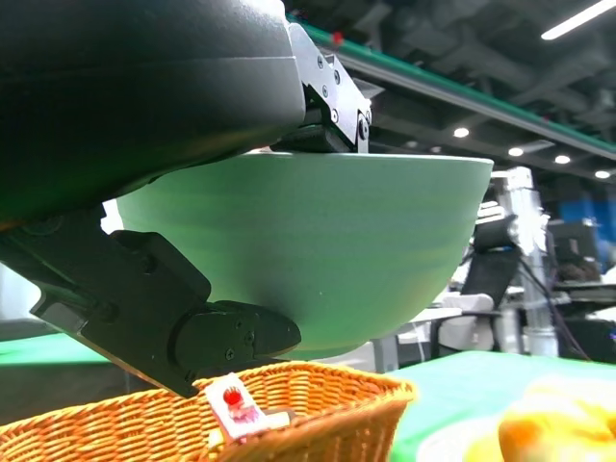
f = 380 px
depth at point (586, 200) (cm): 501.2
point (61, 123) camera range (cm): 6.9
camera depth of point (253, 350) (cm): 14.1
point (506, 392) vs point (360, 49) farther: point (360, 49)
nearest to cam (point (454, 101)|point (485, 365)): point (485, 365)
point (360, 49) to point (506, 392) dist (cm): 273.7
